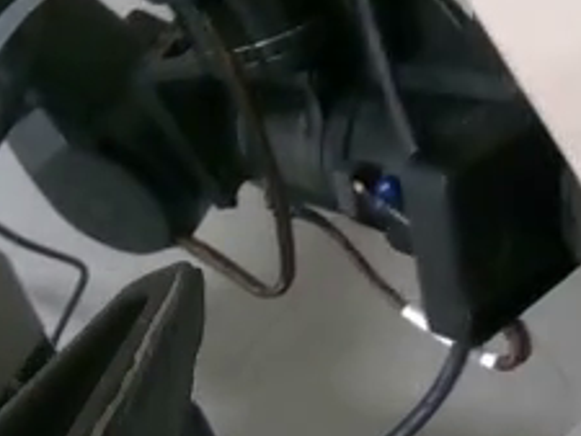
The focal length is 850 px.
So how far away from us is the surface at (267, 78) in this picture (m)? Round it. Answer in JSON.
Answer: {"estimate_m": 0.29}
Tell me which of the surface at (14, 192) and the surface at (99, 207) sits nearer to the lens. Answer in JSON.
Answer: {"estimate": "surface at (99, 207)"}
What distance separates the surface at (342, 130) from the camera (m)? Round it. Answer in JSON.
Answer: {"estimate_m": 0.29}
Quick sanity check: the surface at (86, 202) more than 0.2 m out from the camera? Answer in JSON.
Answer: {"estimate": true}
